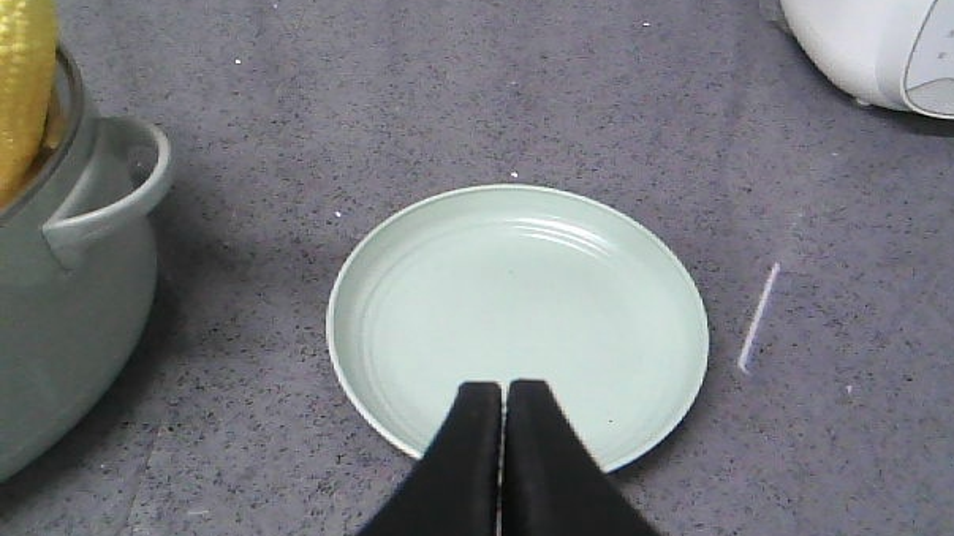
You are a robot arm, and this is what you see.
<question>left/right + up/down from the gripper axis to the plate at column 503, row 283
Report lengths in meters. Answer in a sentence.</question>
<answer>The gripper should go 0.002 m to the right and 0.111 m down.</answer>
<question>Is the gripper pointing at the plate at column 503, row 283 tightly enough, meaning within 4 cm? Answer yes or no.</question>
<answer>No</answer>
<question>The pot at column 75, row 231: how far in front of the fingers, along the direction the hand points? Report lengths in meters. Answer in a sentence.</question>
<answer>The axial distance from the jaws to the pot at column 75, row 231 is 0.190 m.</answer>
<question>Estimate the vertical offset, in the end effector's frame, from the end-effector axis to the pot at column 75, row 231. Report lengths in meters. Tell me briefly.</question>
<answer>You'd move 0.035 m down.</answer>
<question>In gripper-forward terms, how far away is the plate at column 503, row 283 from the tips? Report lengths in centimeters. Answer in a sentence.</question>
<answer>Along the gripper's pointing direction, the plate at column 503, row 283 lies ahead of the fingertips by 30.8 cm.</answer>
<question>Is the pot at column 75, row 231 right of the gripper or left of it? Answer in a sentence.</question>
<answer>The side of the gripper that the pot at column 75, row 231 is on is the left.</answer>
